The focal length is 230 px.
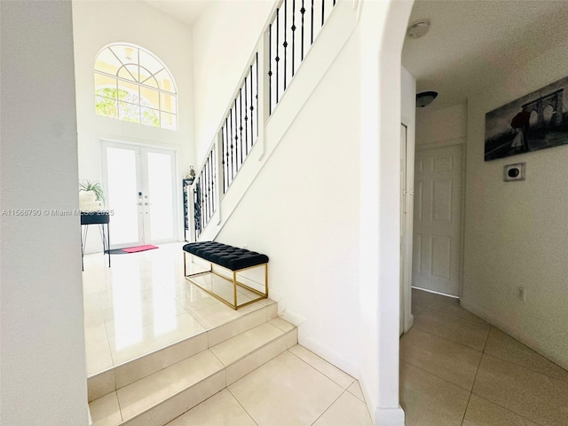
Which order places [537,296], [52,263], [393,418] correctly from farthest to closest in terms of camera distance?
[537,296]
[393,418]
[52,263]

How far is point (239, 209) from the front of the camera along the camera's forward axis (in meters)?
2.68

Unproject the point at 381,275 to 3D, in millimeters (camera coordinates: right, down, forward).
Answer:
(543, 350, 1259)

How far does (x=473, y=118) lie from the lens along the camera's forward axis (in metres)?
2.61

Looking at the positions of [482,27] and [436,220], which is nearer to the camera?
[482,27]

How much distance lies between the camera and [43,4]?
901 millimetres

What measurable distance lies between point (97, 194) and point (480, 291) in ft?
17.1

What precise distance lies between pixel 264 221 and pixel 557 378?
8.35 ft

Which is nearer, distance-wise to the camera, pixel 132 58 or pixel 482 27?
pixel 482 27

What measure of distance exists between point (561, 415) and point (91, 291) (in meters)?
3.87

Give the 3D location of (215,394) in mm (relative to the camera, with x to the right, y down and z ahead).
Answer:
(-451, 1190, 1477)

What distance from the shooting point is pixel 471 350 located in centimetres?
196

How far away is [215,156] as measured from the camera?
3.17 m

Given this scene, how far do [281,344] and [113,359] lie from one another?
1.17 metres

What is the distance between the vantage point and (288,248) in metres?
2.08

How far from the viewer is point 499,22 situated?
155cm

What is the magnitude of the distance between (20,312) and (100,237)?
409cm

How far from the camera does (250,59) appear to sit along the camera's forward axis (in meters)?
2.34

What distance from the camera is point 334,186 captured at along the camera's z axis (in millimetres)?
1686

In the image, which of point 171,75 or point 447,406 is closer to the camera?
point 447,406

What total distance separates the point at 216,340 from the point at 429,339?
194 centimetres

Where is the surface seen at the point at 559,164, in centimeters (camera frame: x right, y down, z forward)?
(220, -39, 180)

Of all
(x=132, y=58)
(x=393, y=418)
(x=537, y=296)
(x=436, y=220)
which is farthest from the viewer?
(x=132, y=58)
